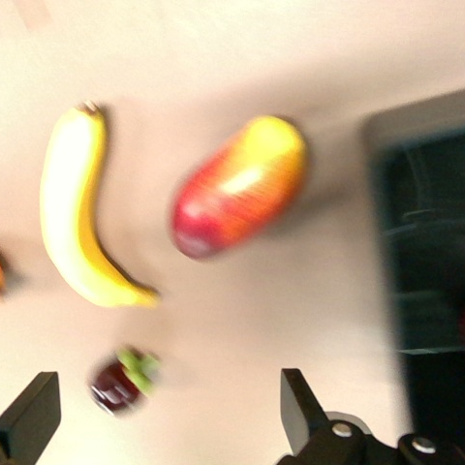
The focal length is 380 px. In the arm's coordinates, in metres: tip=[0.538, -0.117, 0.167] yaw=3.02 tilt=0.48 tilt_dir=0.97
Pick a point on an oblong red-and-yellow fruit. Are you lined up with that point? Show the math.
Oblong red-and-yellow fruit: pixel (238, 187)
Going straight down, the gripper lands at: (219, 244)
Gap right in the image ≈ 0.011 m
Gap up in the image ≈ 0.043 m
Image right, in the arm's axes = (cos(yaw), sin(yaw)) = (cos(3.02), sin(3.02)) = (-0.993, 0.121)
Image up, in the arm's axes = (-sin(yaw), cos(yaw)) = (-0.121, -0.993)
Move = gap right · image right + gap up · image up = 0.011 · (-0.993, 0.121) + 0.043 · (-0.121, -0.993) = (-0.016, -0.041) m
Goal = tip + move = (0.538, -0.117) + (-0.016, -0.041) = (0.522, -0.158) m
Distance to move = √((-0.016)² + (-0.041)²) = 0.044 m
Lined up (within 0.02 m)? 0.044 ≥ 0.02, so no
